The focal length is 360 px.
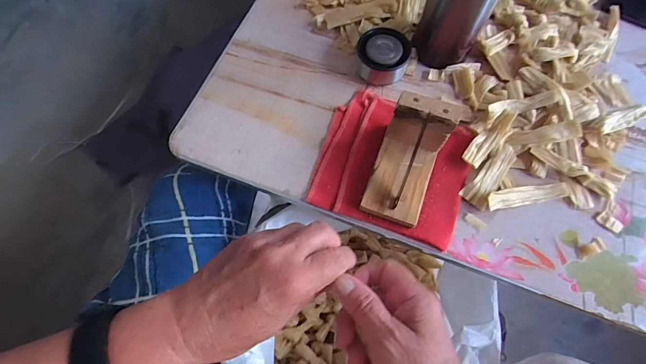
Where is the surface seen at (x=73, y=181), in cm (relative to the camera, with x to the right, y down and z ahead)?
(-64.5, -0.2, 92.8)

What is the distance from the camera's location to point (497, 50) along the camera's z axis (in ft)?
1.540

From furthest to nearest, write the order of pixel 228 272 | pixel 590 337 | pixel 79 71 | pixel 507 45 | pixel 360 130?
1. pixel 79 71
2. pixel 590 337
3. pixel 507 45
4. pixel 360 130
5. pixel 228 272

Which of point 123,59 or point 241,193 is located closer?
point 241,193

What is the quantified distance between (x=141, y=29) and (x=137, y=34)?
23 mm

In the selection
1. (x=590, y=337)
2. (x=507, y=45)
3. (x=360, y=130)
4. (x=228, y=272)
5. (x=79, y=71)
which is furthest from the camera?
(x=79, y=71)

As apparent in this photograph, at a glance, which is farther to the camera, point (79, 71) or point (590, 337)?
point (79, 71)

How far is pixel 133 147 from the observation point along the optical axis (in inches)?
36.00

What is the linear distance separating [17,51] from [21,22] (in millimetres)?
136

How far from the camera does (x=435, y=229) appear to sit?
1.229 feet

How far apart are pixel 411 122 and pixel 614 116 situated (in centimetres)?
27.2

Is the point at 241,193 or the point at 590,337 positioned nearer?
the point at 241,193

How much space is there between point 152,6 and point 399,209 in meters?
1.200

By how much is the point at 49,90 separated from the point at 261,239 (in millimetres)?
1148

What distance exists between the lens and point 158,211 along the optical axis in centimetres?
44.6

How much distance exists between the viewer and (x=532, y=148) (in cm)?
40.8

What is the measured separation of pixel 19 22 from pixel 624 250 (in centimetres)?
165.3

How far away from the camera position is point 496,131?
0.406m

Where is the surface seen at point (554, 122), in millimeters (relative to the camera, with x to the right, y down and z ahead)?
(269, -69, 417)

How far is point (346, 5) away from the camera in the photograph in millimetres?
498

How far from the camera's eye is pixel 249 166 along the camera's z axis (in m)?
0.412

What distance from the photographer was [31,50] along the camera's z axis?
112.3cm

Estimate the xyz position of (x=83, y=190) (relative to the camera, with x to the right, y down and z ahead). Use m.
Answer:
(-0.614, 0.021, 0.919)
